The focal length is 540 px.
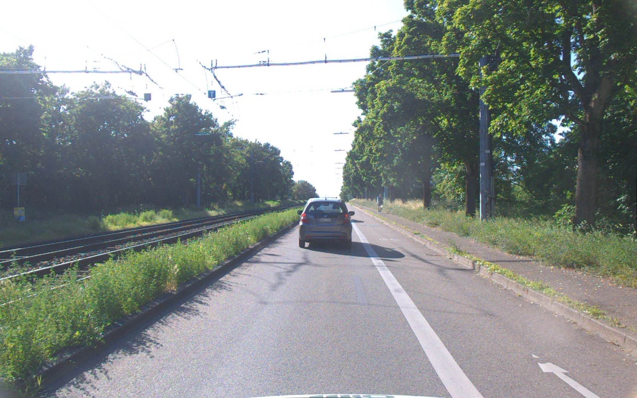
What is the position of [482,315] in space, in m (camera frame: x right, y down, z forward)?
(2.14, 1.54, 7.23)

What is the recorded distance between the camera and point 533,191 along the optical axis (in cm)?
3139

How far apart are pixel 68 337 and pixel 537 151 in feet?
120

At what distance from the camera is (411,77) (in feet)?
82.8

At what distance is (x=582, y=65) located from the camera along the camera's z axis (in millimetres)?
13126

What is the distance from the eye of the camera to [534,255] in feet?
42.3

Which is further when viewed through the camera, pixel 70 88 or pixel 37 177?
pixel 70 88

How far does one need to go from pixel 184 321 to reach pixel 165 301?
84 cm

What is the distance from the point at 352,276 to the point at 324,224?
17.0 feet

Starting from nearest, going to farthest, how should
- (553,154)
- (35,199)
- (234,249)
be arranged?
(234,249) → (553,154) → (35,199)

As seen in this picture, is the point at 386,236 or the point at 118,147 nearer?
the point at 386,236

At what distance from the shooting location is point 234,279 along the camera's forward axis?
33.4ft

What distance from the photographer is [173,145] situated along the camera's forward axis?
72355 millimetres

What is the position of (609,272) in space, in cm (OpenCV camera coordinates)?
(520, 133, 975)

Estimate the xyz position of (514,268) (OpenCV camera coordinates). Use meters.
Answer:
(3.87, 1.42, 10.87)

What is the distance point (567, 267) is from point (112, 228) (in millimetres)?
19633

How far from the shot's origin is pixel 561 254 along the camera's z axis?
37.1ft

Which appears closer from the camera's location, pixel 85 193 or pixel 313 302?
pixel 313 302

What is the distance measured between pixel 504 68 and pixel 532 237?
202 inches

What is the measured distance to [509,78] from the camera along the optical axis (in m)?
16.9

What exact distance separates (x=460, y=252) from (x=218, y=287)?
734 centimetres

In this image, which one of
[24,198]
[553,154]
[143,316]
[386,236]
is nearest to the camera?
[143,316]

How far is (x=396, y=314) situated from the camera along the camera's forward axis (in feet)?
23.8
